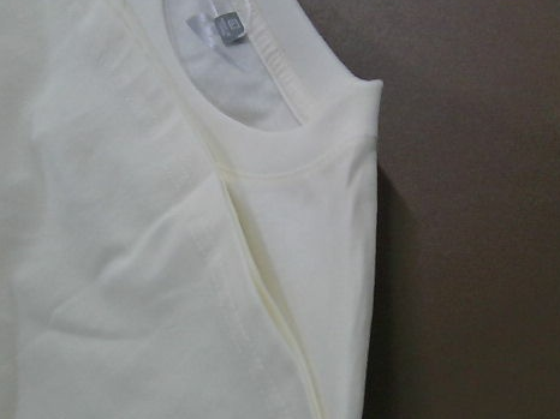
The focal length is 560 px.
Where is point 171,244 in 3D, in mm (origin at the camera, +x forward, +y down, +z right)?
(243, 15, -47)

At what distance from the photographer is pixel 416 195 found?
0.242m

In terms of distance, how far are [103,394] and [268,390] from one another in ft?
0.272

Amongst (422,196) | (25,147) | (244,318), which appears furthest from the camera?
(25,147)

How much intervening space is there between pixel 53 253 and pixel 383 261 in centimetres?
15.3

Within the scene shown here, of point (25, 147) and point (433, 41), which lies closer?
point (433, 41)

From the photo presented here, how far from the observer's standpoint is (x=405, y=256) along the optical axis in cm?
24.0

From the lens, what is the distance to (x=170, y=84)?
26.5 cm

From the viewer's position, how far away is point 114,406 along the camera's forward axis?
244mm

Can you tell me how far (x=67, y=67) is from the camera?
0.283 meters

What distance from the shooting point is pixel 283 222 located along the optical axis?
0.226 m

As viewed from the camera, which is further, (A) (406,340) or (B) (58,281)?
(B) (58,281)

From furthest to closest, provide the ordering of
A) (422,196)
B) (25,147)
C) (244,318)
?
1. (25,147)
2. (422,196)
3. (244,318)

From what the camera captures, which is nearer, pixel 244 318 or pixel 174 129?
pixel 244 318

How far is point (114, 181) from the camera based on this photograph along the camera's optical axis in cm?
25.8

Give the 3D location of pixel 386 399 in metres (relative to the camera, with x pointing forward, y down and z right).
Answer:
(0.235, 0.081, 0.045)

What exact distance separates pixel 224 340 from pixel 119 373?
55mm

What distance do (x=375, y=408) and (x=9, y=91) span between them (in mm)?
236

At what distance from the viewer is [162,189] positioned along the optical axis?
25.0 centimetres

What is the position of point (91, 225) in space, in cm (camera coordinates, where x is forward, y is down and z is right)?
(25.8, 0.7, -8.7)

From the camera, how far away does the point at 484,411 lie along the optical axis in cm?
22.7

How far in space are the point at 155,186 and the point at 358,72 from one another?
106 mm

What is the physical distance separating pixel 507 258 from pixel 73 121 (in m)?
0.209
